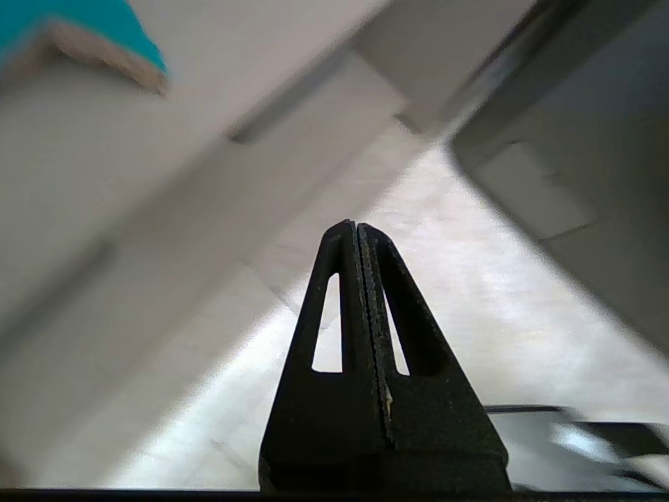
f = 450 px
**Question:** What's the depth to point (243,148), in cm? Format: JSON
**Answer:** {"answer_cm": 72.4}

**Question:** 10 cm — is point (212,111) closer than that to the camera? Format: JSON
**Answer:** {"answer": false}

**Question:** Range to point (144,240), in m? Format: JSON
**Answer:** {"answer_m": 0.638}

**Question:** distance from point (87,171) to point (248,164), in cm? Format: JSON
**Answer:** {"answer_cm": 49.6}

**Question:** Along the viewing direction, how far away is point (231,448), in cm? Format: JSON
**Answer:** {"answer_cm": 61.4}

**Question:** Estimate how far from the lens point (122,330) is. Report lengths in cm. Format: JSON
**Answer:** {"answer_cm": 59.8}

